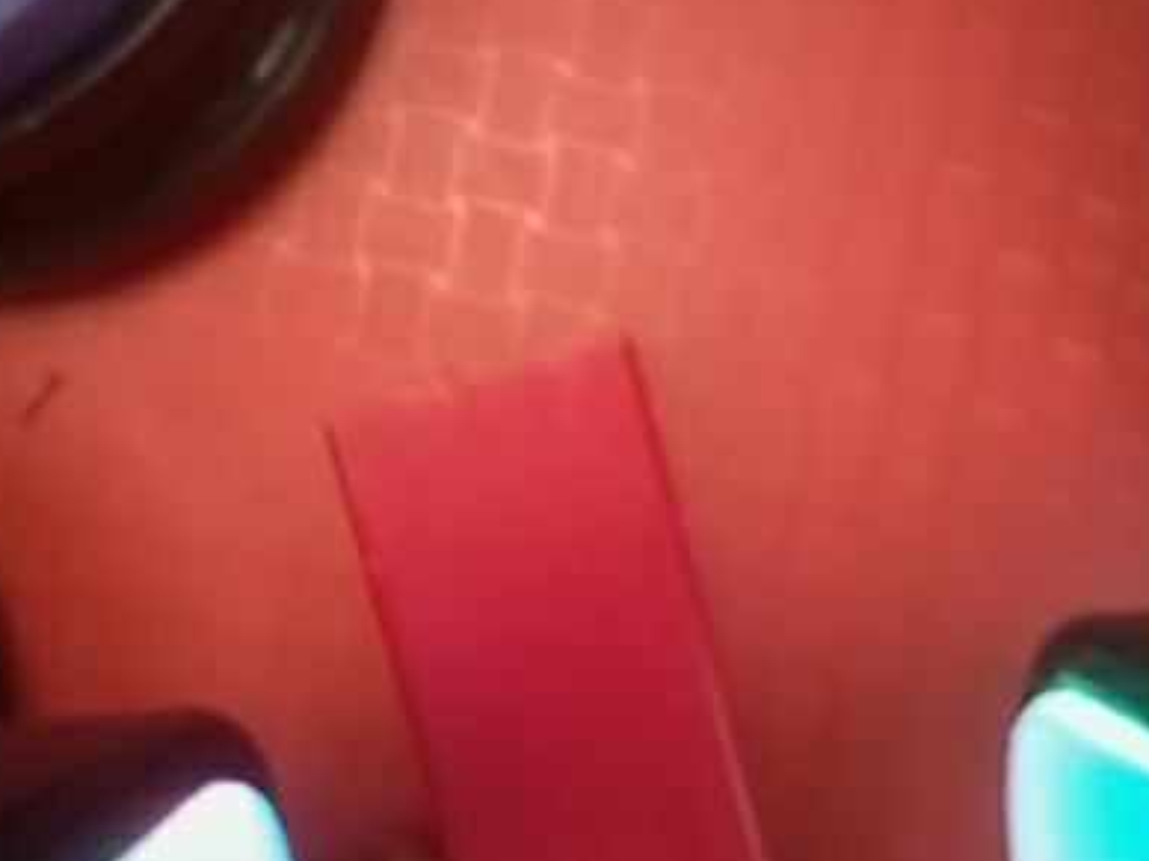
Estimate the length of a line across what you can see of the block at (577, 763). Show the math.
Physical size ≈ 2.7 cm
Edge pixels: (435, 800), (728, 724)
Size in pixels = sqrt((728 - 435)^2 + (800 - 724)^2) = 303 px
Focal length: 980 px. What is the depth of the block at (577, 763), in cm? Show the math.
Distance = focal length * physical size / size in pixels = 980 * 2.7 / 303 = 8.7 cm
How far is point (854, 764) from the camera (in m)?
0.104
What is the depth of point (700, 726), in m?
0.090
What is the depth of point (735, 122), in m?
0.104
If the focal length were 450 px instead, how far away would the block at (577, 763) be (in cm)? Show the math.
Distance = focal length * physical size / size in pixels = 450 * 2.7 / 303 = 4.0 cm
